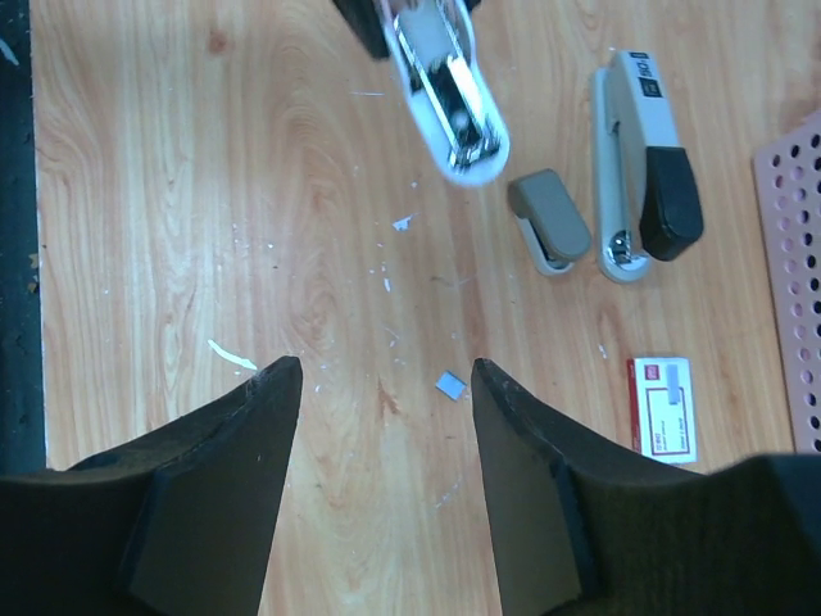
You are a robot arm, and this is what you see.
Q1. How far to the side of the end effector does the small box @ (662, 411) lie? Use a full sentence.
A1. The lateral shift required before the jaws line up with the small box @ (662, 411) is 17.3 centimetres right.

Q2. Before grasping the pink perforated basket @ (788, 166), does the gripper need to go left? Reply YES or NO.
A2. NO

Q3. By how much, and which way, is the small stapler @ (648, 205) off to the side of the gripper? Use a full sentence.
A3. Compared with the fingertips, the small stapler @ (648, 205) sits off to the side by 15.0 centimetres right.

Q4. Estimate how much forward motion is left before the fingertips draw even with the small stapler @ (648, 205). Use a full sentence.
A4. Along the gripper's pointing direction, the small stapler @ (648, 205) lies ahead of the fingertips by 15.4 centimetres.

